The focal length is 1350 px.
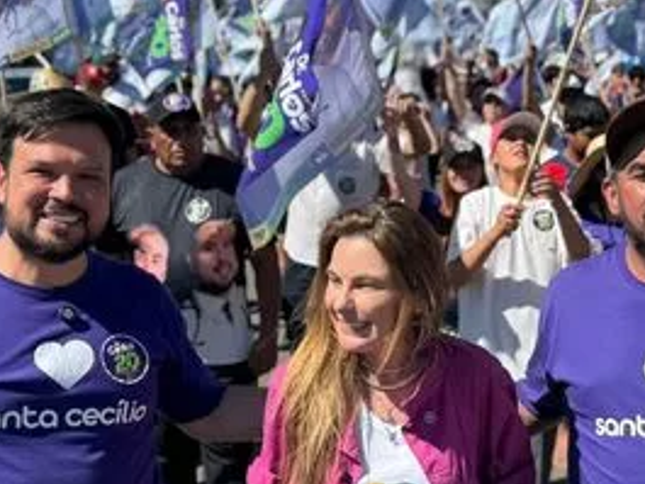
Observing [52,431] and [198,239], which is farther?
[198,239]

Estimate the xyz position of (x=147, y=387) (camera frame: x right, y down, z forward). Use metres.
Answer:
(-0.32, 0.27, 2.52)

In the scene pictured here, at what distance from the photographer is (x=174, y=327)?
265cm

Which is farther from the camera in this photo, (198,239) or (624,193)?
(198,239)

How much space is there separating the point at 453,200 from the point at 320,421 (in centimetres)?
601

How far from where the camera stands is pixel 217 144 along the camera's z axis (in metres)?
10.9

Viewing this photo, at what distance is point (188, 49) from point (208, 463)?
737 cm

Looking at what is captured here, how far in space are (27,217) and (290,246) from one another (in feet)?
12.2

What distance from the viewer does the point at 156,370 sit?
257 centimetres

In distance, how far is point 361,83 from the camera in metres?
4.74

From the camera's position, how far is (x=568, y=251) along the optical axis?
4979 millimetres

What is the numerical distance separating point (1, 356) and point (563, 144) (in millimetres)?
5735

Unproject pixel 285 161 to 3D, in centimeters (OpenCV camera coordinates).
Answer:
(-12, -27, 453)

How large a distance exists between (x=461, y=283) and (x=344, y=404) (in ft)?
8.21

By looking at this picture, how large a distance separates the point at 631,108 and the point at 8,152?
1.16 m

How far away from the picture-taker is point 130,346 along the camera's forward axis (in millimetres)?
2488

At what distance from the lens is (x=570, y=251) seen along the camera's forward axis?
4.93 m

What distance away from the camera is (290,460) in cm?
247

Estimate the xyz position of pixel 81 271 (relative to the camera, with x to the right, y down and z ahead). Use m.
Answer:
(-0.43, 0.05, 2.51)

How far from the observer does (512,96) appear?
15780 millimetres
